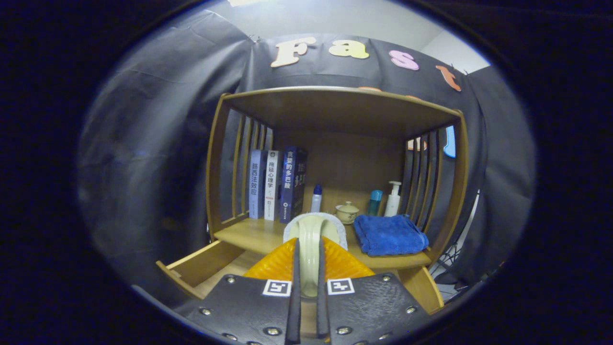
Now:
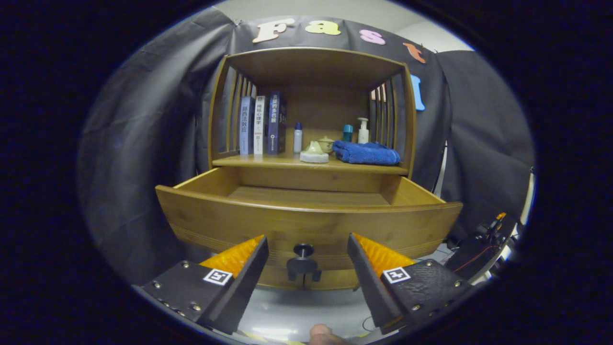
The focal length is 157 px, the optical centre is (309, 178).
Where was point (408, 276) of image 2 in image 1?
on the gripper
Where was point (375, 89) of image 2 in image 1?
[414, 139]
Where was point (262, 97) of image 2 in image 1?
[275, 153]
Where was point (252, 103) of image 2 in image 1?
[263, 160]
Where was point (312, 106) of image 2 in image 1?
[338, 159]
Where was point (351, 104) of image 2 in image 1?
[384, 158]
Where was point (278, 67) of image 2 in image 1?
[294, 113]
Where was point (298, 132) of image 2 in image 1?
[316, 197]
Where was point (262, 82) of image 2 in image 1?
[279, 125]
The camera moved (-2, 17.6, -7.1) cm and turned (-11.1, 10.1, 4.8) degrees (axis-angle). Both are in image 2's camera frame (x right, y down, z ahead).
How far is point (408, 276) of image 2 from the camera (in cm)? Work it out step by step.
Same point in image 1: it moves with the camera, so can't triangulate
Depth by eye ≈ 5.8 cm
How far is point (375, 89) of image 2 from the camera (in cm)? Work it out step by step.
Same point in image 1: (414, 139)
Lens distortion: too large to triangulate
Depth by eye ≈ 54.2 cm
